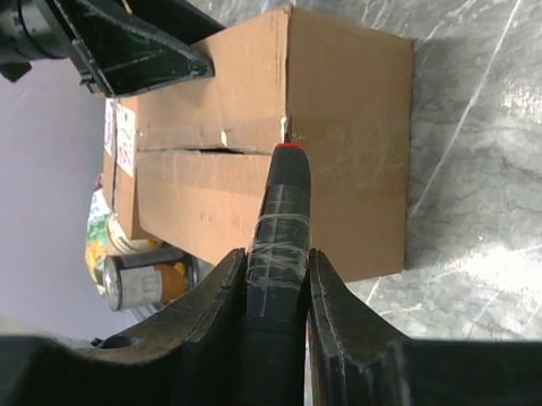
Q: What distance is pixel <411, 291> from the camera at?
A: 30.6 cm.
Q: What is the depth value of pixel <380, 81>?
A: 27.6 cm.
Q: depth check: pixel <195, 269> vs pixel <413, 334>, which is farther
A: Pixel <195, 269>.
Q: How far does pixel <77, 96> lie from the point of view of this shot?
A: 81.8 cm.
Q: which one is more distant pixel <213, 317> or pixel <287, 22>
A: Pixel <287, 22>.
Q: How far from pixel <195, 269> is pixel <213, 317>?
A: 53.7 cm.
